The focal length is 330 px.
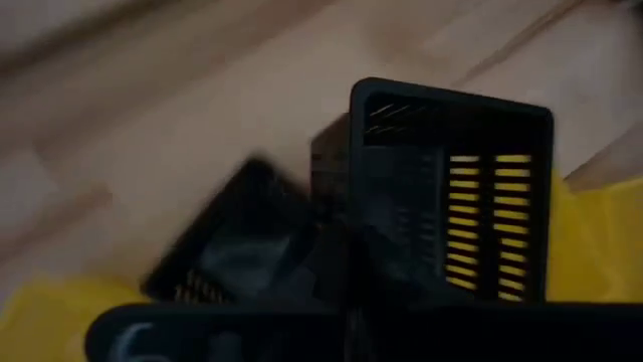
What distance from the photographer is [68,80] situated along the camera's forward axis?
240 millimetres

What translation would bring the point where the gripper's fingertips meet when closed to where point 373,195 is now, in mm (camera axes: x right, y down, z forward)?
(18, -13, 77)

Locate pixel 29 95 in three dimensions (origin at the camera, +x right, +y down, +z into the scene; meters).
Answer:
(-0.215, -0.065, 0.235)

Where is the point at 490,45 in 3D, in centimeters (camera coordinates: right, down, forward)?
(16.0, -13.3, 30.9)

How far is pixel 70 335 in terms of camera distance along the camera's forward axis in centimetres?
20.5

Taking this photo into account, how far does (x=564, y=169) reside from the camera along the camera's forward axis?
327mm

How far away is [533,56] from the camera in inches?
12.55

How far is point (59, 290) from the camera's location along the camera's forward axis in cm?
19.6

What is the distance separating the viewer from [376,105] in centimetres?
12.4

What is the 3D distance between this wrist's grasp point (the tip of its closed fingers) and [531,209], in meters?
0.101

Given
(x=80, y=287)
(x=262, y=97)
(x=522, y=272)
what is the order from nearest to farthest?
(x=522, y=272) → (x=80, y=287) → (x=262, y=97)

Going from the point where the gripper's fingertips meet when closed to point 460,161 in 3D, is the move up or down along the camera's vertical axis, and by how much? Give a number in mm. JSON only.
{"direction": "up", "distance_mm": 32}

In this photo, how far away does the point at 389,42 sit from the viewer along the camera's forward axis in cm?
28.9

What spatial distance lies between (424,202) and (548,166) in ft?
0.216

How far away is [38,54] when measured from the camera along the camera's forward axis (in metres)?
0.235

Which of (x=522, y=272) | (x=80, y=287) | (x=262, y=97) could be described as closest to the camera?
(x=522, y=272)

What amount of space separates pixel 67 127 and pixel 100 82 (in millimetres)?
41

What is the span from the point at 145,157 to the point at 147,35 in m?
0.094

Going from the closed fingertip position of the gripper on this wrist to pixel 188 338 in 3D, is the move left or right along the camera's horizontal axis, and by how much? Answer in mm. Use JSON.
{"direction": "left", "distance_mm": 24}

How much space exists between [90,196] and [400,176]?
229 mm

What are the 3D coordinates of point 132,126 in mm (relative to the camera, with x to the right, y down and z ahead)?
(-148, -45, 249)

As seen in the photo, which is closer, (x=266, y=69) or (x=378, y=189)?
(x=378, y=189)

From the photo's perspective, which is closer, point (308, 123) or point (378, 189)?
point (378, 189)

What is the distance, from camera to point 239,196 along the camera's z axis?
0.848ft

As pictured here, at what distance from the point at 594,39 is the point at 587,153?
117 millimetres

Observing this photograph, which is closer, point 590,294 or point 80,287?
point 80,287
